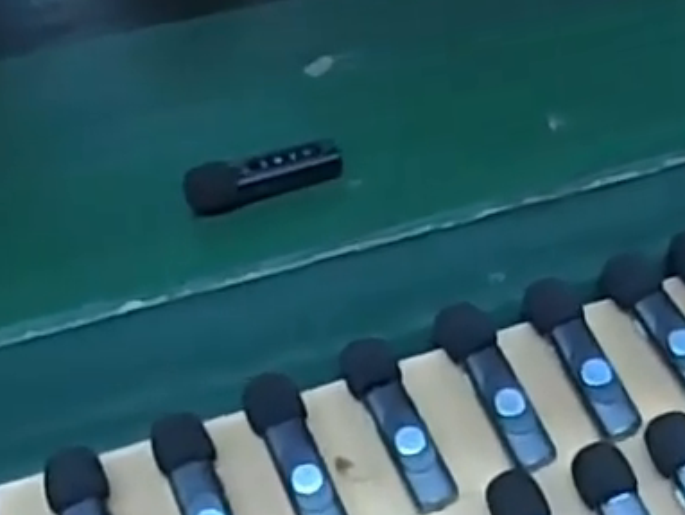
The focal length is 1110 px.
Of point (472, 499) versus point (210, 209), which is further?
point (210, 209)

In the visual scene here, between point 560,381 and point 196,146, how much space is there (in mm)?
191

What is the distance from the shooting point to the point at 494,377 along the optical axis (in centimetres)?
38.9

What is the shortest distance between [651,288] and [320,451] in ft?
0.449

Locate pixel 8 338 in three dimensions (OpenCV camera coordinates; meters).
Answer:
(-0.126, 0.030, 0.426)

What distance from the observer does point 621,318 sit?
0.412 meters

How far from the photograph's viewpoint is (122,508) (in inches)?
14.52

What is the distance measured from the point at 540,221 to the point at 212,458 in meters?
0.165

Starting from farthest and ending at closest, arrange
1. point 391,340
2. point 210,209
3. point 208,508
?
point 210,209 → point 391,340 → point 208,508

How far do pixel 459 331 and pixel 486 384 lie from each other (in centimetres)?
2.2

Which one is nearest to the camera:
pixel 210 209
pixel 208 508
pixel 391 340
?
pixel 208 508

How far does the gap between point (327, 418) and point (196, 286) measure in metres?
0.088

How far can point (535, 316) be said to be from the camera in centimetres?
40.5

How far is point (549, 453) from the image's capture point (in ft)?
1.233

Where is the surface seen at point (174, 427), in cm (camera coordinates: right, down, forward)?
(-5.7, 5.8, 38.1)

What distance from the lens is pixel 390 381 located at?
38.9 centimetres

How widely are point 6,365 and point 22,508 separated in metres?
0.067

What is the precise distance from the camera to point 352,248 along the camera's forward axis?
45.1 cm

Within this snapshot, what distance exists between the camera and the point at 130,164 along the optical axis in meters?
0.478

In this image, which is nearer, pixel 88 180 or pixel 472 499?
pixel 472 499

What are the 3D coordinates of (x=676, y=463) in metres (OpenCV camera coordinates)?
(0.114, 0.070, 0.371)

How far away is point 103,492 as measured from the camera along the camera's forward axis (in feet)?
1.213
